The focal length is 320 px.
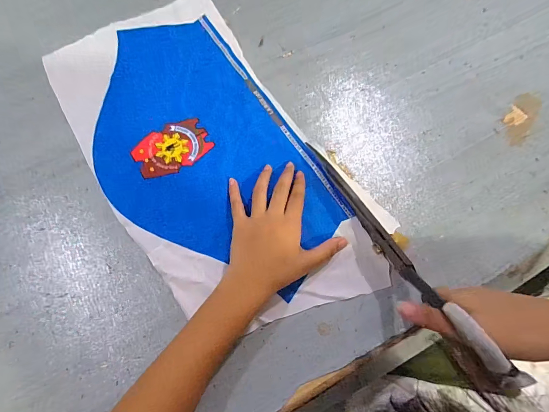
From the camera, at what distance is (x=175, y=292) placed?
32.9cm

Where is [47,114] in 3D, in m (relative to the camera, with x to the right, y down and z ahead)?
(-0.301, -0.121, 0.405)

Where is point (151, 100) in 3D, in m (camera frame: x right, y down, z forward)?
(-0.166, -0.140, 0.425)

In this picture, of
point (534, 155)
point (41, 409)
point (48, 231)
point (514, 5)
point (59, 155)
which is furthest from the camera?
point (514, 5)

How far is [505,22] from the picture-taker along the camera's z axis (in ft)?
1.76

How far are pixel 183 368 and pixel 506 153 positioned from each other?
456mm

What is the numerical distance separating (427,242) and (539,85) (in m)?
0.30

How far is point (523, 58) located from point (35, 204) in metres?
0.69

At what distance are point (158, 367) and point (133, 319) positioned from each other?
0.247 ft

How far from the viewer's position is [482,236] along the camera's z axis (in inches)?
15.13

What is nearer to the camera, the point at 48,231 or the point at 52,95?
the point at 48,231

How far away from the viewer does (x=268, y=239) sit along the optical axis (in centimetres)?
33.1

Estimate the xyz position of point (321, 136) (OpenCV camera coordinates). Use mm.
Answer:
(57, -86, 417)

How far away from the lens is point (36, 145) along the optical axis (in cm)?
38.6

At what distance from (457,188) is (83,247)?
44.3 centimetres

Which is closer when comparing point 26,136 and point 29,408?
point 29,408

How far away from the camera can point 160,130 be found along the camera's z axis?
41.0 cm

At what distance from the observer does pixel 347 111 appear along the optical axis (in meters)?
0.44

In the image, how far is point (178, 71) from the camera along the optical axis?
449 millimetres

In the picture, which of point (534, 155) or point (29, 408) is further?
point (534, 155)

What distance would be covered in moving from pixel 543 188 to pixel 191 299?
431mm

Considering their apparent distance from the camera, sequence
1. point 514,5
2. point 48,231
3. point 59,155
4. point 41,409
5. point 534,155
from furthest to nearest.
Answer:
point 514,5, point 534,155, point 59,155, point 48,231, point 41,409

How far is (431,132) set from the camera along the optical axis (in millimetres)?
437
